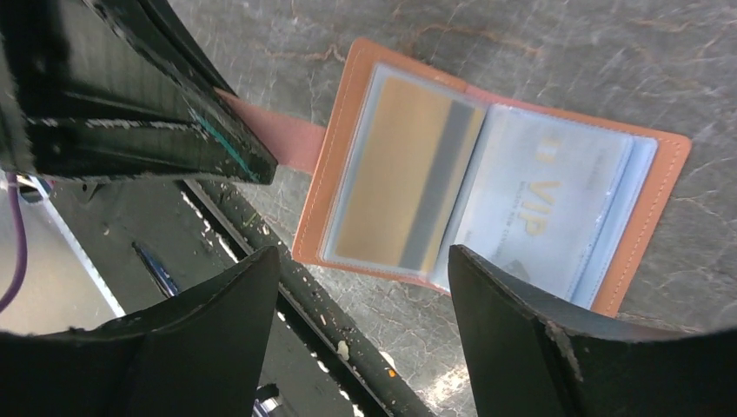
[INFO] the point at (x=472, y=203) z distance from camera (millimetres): 184
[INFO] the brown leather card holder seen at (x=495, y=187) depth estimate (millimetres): 179
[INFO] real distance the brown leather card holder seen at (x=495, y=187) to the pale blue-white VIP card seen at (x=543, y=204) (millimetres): 23
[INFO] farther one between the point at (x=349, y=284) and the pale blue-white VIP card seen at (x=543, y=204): point at (x=349, y=284)
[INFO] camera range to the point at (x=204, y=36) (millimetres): 263
